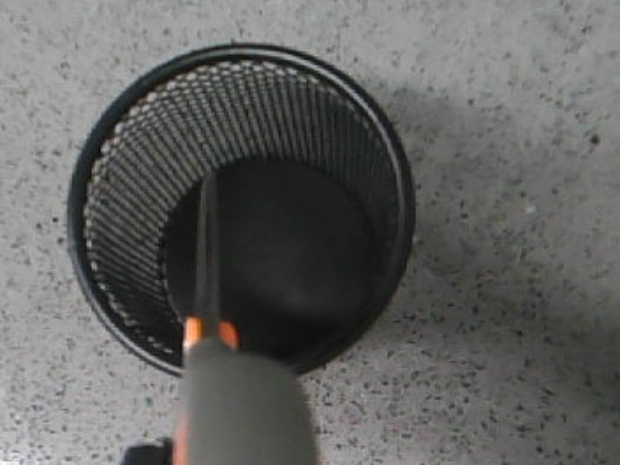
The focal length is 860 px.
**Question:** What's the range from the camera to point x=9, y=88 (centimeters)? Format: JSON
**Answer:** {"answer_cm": 33.4}

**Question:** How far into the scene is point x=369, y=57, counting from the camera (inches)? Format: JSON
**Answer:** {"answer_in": 13.0}

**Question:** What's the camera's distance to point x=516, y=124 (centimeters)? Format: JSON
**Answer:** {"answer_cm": 32.1}

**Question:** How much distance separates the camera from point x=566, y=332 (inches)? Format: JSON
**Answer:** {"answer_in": 12.0}

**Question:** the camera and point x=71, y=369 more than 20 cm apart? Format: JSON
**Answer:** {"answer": true}

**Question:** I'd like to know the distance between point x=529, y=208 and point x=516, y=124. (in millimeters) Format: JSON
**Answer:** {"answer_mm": 31}

